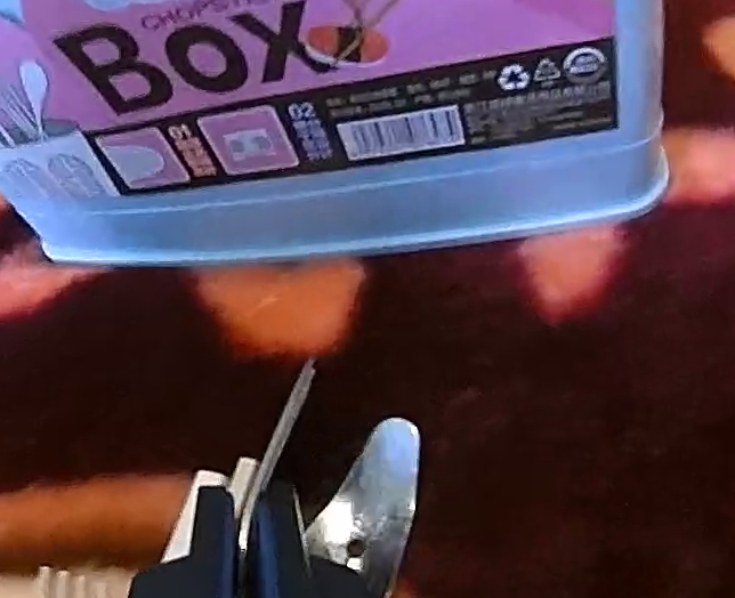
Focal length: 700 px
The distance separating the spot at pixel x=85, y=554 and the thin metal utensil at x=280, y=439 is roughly 2 inches.
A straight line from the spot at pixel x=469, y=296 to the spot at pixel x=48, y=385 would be 4 inches long.
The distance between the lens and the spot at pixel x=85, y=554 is 5 inches.
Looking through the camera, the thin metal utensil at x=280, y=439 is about 6 inches away.
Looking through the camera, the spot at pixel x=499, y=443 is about 5 inches away.
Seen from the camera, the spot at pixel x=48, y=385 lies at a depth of 7 inches.
